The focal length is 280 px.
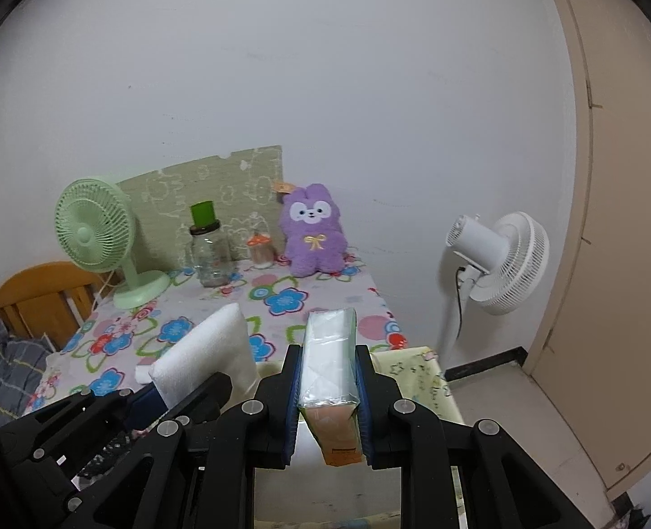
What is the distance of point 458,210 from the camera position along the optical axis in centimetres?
75.8

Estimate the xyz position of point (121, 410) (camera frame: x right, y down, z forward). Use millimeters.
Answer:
(-103, 71, 96)

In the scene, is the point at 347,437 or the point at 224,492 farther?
the point at 347,437

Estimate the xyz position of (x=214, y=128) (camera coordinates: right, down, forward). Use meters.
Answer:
(-0.271, -0.339, 0.587)

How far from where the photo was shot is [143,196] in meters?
0.62

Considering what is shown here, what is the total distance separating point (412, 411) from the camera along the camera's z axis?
0.07 metres

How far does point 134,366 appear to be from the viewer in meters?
0.37

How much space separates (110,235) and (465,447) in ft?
2.03

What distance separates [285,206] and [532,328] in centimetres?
124.2

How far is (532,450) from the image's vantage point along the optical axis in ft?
2.28

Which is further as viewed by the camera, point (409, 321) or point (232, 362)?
point (409, 321)

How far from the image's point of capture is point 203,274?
0.58m

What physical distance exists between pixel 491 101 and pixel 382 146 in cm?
39.9

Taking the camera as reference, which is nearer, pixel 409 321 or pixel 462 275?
pixel 462 275

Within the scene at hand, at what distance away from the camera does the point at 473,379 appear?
3.680 feet

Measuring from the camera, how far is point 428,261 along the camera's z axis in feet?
2.68

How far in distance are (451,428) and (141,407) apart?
13.7cm

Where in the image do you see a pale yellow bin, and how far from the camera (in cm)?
[423,372], 23.5 cm
